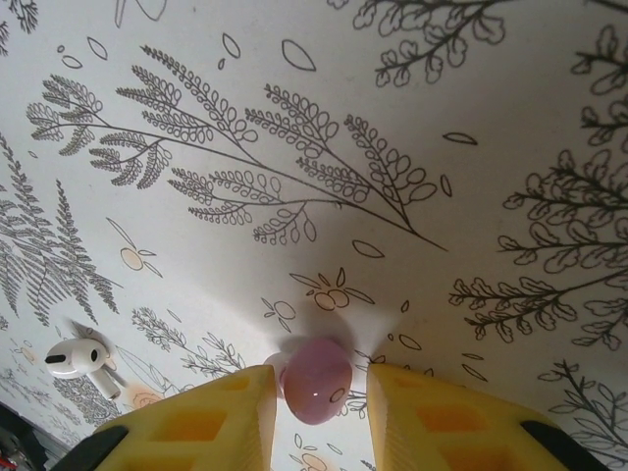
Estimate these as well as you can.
Q1. What is the true 3D distance from the table seen at 392,147 to the white stemmed earbud seen at 78,359?
A: 5.8 inches
B: 11.2 inches
A1. A

Q2. Tell me how far into the scene point 373,351 sits, measured from the camera.
A: 3.5 inches
B: 1.6 inches
C: 2.3 inches
A2. A

Q3. Please tell me the depth of the white stemmed earbud seen at 78,359 as seen from the camera.
A: 2.8 inches
B: 5.7 inches
A3. B

Q4. Out of point 220,312 and the table seen at 392,147, which one is the farther away?
A: the table seen at 392,147
B: point 220,312
A4. B

Q5. Report the depth value at point 550,397.
A: 10.9 inches
B: 5.6 inches
C: 2.9 inches
D: 1.5 inches
A5. C

Q6. Give me the range from the camera to point 14,237.
A: 5.6 inches
B: 8.0 inches
A6. A

Q7. camera to point 226,425 distance pls
A: 4.7 inches
B: 2.5 inches
C: 1.4 inches
D: 8.8 inches
A7. B

